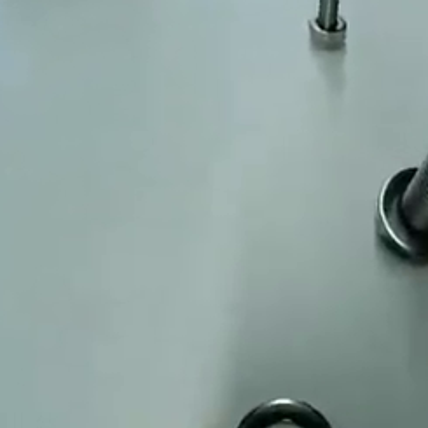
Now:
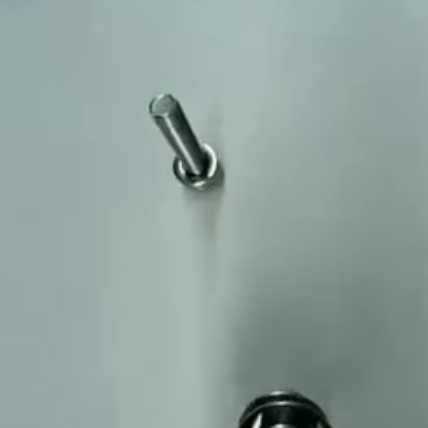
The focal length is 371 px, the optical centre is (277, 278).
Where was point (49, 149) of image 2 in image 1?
[176, 29]
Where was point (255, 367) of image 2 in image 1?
[383, 179]
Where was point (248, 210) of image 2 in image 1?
[365, 70]
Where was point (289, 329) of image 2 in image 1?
[410, 151]
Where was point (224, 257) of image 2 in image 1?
[348, 96]
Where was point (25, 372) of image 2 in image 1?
[117, 195]
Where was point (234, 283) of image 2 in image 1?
[359, 114]
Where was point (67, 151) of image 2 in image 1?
[195, 30]
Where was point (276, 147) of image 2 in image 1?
[381, 39]
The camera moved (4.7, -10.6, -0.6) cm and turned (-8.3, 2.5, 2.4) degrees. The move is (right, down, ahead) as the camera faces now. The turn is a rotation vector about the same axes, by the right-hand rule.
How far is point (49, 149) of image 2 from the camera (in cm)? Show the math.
Same point in image 1: (176, 29)
Lens distortion: too large to triangulate
Depth ≈ 16.6 cm
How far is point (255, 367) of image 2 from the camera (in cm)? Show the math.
Same point in image 1: (383, 179)
Lens distortion: too large to triangulate
Depth ≈ 15.5 cm
